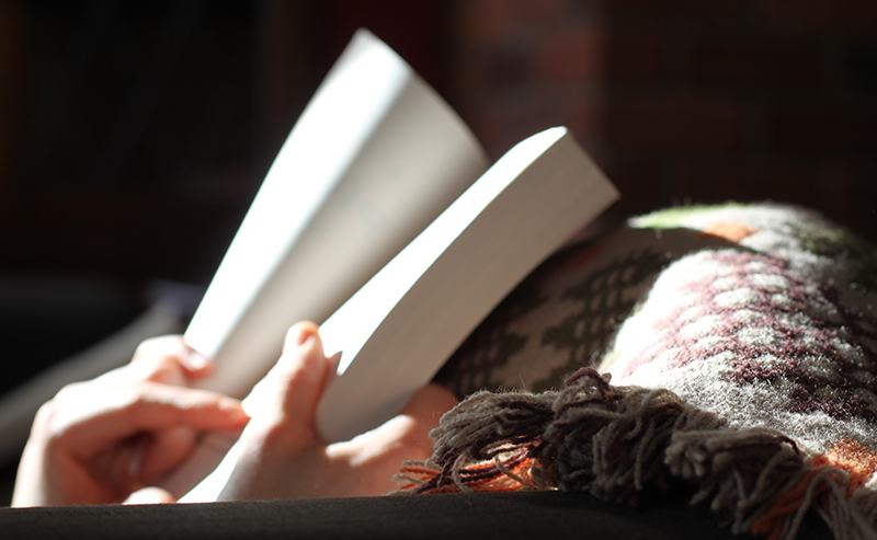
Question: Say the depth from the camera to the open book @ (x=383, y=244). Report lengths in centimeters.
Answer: 43.5 cm

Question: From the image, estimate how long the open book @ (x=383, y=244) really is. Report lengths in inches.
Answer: 7.3 in

